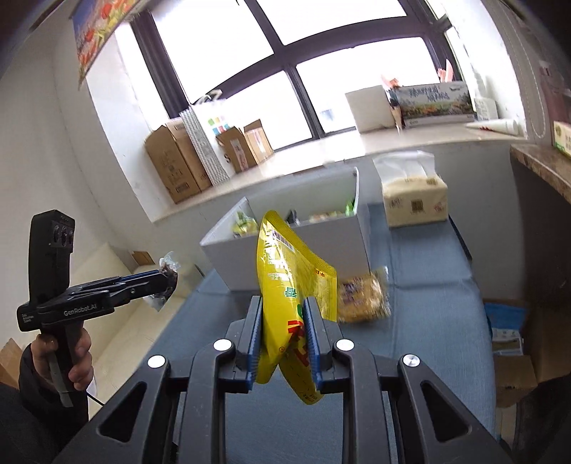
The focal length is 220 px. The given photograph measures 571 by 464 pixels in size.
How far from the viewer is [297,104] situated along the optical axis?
3.031 feet

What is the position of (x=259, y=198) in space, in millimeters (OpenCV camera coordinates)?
(-55, -121, 535)

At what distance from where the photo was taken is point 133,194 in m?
0.864

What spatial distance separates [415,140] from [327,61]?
68.3cm

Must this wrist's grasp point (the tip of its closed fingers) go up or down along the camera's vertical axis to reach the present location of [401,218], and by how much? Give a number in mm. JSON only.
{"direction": "up", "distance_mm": 93}

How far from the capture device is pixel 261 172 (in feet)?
2.383

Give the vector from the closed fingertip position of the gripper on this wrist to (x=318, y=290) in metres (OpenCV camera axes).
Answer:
(0.025, -0.006, 0.021)

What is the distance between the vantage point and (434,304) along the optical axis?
23.3cm

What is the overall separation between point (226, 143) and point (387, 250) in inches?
33.11

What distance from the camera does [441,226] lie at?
0.342 metres

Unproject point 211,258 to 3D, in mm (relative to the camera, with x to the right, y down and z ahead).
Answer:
(-134, 23, 408)

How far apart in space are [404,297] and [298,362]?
0.768 ft

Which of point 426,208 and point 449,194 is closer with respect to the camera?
point 426,208

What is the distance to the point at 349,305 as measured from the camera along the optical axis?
281 millimetres

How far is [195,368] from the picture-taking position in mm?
62

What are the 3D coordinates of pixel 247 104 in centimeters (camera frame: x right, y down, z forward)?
(-18.3, -76.9, 100.0)

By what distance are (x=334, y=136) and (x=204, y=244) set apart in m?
0.797

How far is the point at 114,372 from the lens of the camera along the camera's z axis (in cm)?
68.1

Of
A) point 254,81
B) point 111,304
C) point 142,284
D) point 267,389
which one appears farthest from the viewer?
point 254,81

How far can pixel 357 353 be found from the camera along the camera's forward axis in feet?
0.226

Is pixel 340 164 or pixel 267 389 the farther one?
pixel 340 164

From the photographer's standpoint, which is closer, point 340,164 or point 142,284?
point 142,284

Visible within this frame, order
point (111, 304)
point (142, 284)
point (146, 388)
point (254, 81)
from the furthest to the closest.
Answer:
point (254, 81), point (142, 284), point (111, 304), point (146, 388)

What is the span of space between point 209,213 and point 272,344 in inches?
28.78

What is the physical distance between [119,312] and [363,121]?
5.195ft

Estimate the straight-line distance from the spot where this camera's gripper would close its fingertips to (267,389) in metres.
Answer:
0.180

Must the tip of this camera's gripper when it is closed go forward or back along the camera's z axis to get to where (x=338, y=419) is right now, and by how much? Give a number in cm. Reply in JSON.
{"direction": "forward", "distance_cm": 4.3}
